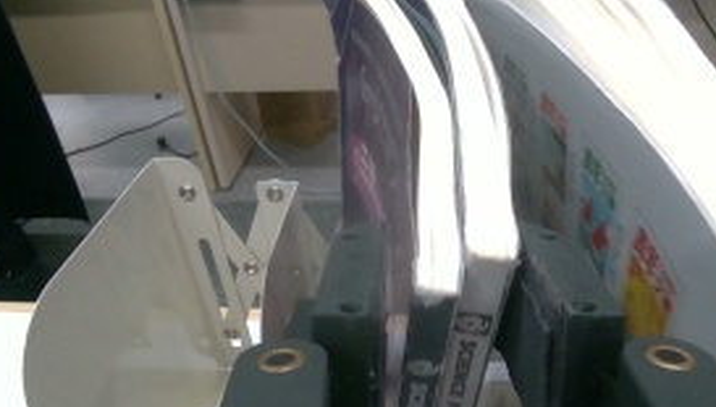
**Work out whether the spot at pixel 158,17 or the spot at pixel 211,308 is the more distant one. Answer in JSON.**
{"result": "spot at pixel 158,17"}

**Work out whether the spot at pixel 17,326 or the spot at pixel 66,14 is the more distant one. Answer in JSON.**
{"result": "spot at pixel 66,14"}

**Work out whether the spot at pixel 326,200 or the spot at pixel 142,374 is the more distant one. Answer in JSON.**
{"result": "spot at pixel 326,200"}

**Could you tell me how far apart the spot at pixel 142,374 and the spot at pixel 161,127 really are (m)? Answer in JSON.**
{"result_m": 2.01}

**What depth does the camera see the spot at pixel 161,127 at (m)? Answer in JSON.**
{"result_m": 2.17}

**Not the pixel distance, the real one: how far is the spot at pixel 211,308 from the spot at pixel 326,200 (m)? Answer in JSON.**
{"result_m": 1.36}

